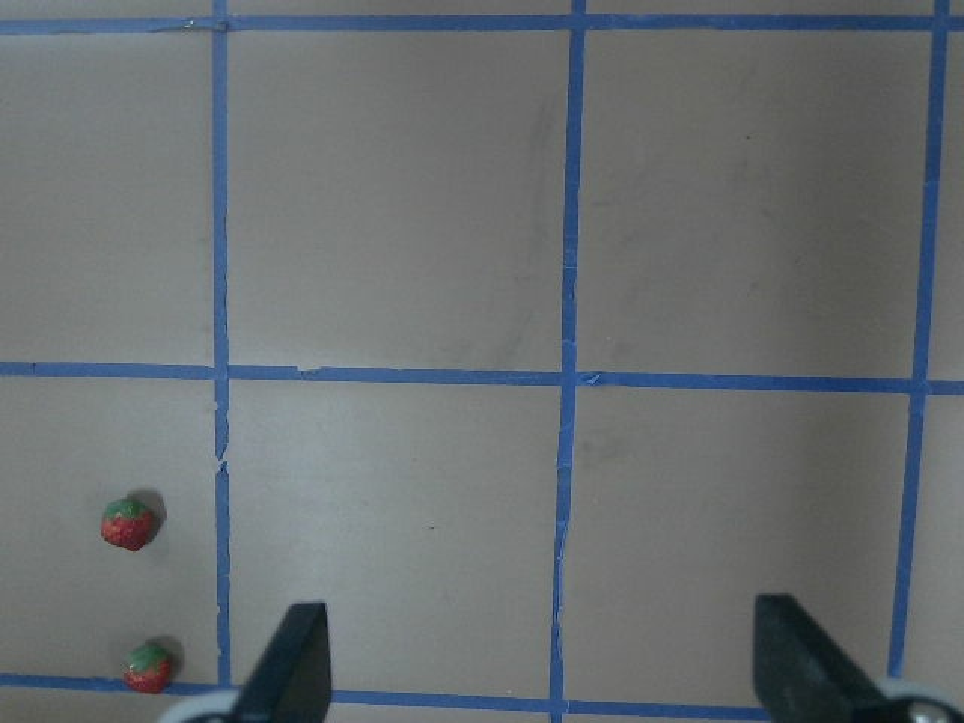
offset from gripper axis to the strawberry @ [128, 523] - 25.8 cm to the left; 8.4 cm down.
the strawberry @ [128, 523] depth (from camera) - 47.7 cm.
